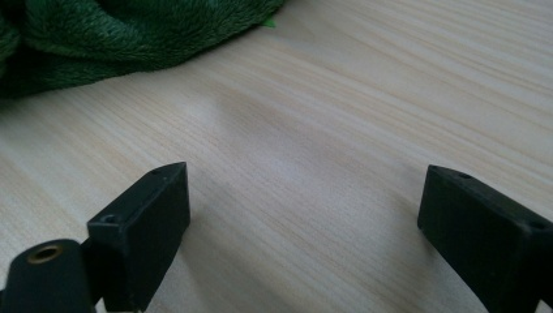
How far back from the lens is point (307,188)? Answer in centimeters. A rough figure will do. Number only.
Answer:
11
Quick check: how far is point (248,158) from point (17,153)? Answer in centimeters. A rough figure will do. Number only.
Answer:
10
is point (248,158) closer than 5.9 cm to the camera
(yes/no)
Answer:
No
